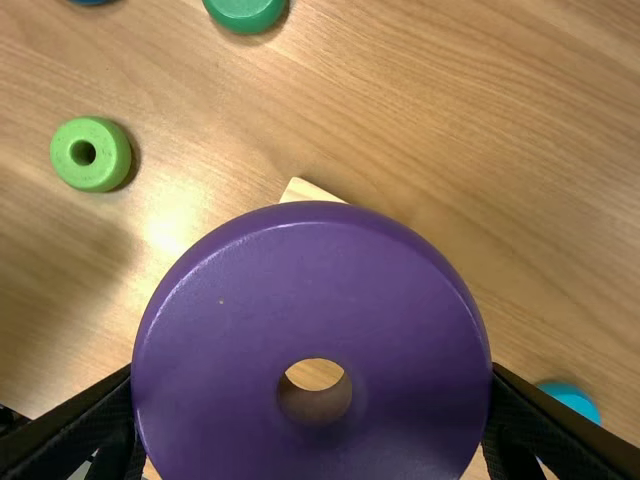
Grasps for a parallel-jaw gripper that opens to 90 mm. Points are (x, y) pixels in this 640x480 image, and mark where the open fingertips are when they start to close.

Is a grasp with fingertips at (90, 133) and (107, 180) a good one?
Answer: No

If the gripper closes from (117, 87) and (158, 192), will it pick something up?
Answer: No

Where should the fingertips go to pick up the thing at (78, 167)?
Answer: [[92, 207], [105, 104]]

